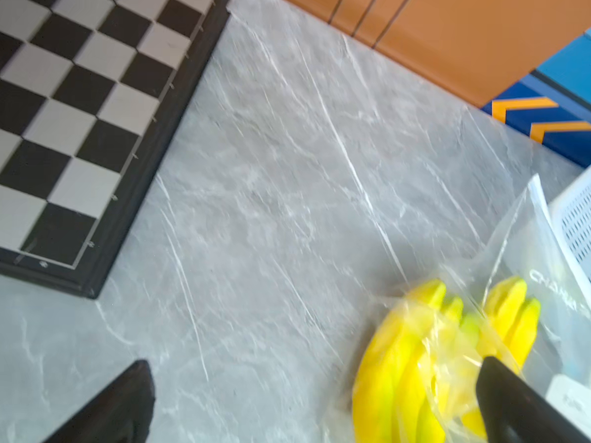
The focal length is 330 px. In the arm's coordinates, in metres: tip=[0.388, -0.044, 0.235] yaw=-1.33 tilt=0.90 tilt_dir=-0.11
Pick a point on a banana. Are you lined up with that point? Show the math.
Banana: pixel (409, 321)
Going straight down, the gripper lands at: (217, 339)
Gap right in the picture ≈ 0.158 m
Gap up in the picture ≈ 0.013 m
Picture right, in the arm's axes = (cos(yaw), sin(yaw)) = (cos(-1.33), sin(-1.33)) = (0.238, -0.971)
Picture up, in the arm's axes = (-sin(yaw), cos(yaw)) = (0.971, 0.238)
Move = gap right × picture right + gap up × picture up = 0.158 × (0.238, -0.971) + 0.013 × (0.971, 0.238) = (0.050, -0.150) m
Goal = tip + move = (0.388, -0.044) + (0.050, -0.150) = (0.438, -0.194) m
Length of the move = √(0.050² + (-0.150)²) = 0.158 m
Lined up (within 0.02 m)? 0.158 ≥ 0.02, so no
